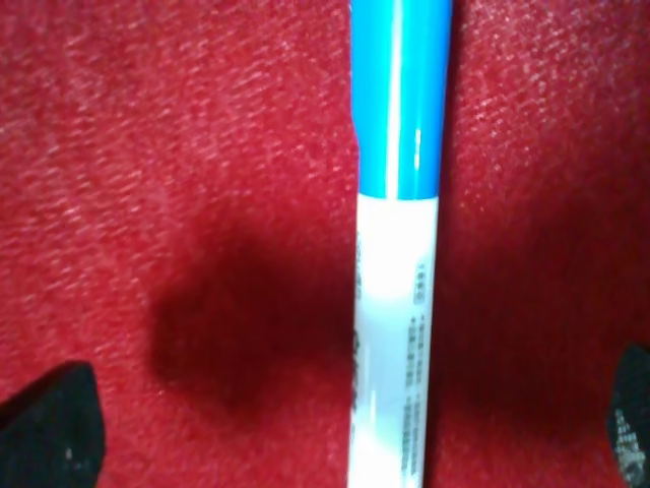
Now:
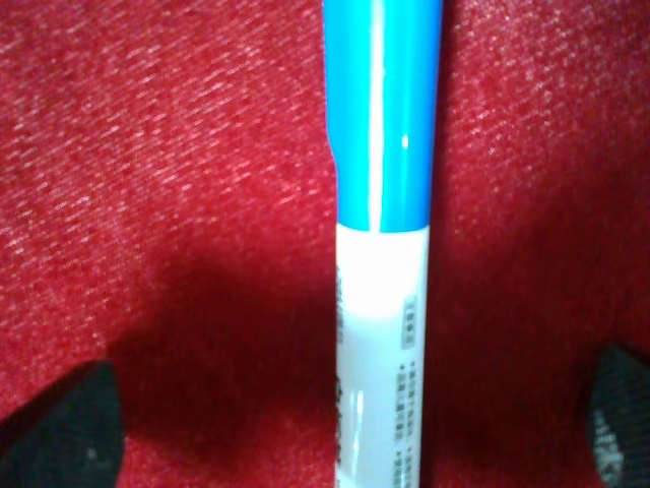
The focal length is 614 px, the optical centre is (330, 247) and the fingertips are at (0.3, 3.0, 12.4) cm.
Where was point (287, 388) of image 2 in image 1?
[309, 346]
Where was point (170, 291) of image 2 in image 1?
[207, 255]
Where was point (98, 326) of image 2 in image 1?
[142, 287]
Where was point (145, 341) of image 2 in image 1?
[183, 301]
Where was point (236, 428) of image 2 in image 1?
[261, 382]
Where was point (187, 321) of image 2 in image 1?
[221, 283]
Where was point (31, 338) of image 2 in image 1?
[83, 297]
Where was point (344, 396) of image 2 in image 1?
[360, 347]
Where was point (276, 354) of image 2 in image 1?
[300, 313]
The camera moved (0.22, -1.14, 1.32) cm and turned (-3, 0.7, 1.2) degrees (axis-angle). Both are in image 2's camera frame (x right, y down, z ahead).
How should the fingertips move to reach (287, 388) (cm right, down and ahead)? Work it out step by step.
Match in image 1: (309, 346)
Lens distortion: small
Without the rotation = (309, 346) rotated by (3, -0.7, -1.2) degrees = (303, 314)
Disparity in y = 314 - 388 = -74 px
Pixels from centre = 314 - 247 = 67 px
Depth = (focal length · move down - pixels from centre · move ahead) / disparity = (614 · (-1.14) - 67 · 1.32) / (-74) = (-699.96 - 88.44) / (-74) = -788.4 / (-74) = 10.7 cm
Right of the camera = (x - centre x) · depth / focal length = (287 - 330) · 10.7 / 614 = -0.7 cm
Down from the camera = (y - centre y) · depth / focal length = (388 - 247) · 10.7 / 614 = 2.5 cm
From the fingertips = (right, down, depth) - fingertips = (-0.7, 2.5, 10.7) - (0.3, 3.0, 12.4) = (-1.0, -0.5, -1.7) cm
Between the fingers? maybe
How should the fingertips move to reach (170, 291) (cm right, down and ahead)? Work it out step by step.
Match in image 1: (207, 255)
Lens distortion: small
Without the rotation = (207, 255) rotated by (3, -0.7, -1.2) degrees = (199, 225)
Disparity in y = 225 - 291 = -66 px
Pixels from centre = 225 - 247 = -22 px
Depth = (focal length · move down - pixels from centre · move ahead) / disparity = (614 · (-1.14) - (-22) · 1.32) / (-66) = (-699.96 - (-29.04)) / (-66) = -670.92 / (-66) = 10.2 cm
Right of the camera = (x - centre x) · depth / focal length = (170 - 330) · 10.2 / 614 = -2.7 cm
Down from the camera = (y - centre y) · depth / focal length = (291 - 247) · 10.2 / 614 = 0.7 cm
From the fingertips = (right, down, depth) - fingertips = (-2.7, 0.7, 10.2) - (0.3, 3.0, 12.4) = (-3.0, -2.3, -2.2) cm
Between the fingers? no
